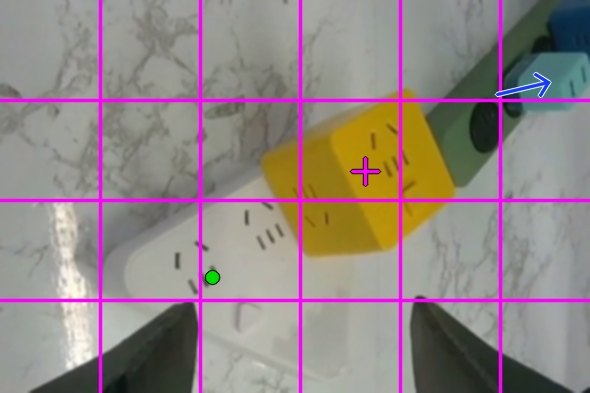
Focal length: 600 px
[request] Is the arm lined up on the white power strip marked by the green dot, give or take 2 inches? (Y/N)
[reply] N
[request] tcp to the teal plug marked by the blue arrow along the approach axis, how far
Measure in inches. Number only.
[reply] 9.7
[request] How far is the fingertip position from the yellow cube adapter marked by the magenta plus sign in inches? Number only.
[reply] 4.8
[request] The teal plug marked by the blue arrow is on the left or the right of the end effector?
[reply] right
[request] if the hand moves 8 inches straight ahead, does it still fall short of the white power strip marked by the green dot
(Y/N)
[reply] N
